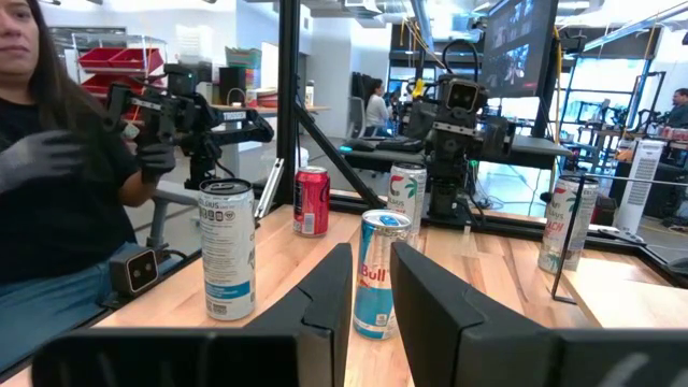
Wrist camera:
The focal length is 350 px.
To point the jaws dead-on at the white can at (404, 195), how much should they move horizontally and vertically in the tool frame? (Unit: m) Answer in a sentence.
To line the gripper up with the white can at (404, 195) in its own frame, it should move 0.086 meters to the right and 0.130 meters down.
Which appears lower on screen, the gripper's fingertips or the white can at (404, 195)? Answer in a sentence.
In the picture, the gripper's fingertips appear lower than the white can at (404, 195).
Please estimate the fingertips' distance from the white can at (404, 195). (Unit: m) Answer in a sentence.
The gap from the gripper tips to the white can at (404, 195) is around 0.435 meters.
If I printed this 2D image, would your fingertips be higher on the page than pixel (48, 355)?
Yes.
